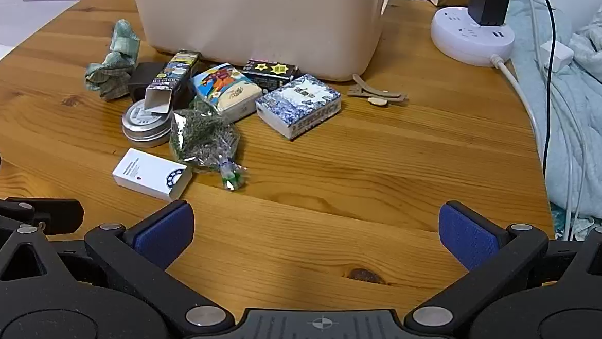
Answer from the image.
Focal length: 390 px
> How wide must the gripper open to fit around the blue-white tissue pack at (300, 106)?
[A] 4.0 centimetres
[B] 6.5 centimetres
B
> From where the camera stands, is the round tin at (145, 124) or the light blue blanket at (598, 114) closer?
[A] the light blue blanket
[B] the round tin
B
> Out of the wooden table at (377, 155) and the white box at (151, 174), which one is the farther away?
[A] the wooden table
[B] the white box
A
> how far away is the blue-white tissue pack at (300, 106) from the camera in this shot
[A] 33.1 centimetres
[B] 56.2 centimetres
A
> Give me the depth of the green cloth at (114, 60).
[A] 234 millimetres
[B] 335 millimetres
B
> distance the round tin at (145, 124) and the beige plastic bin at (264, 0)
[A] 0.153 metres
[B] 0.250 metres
A
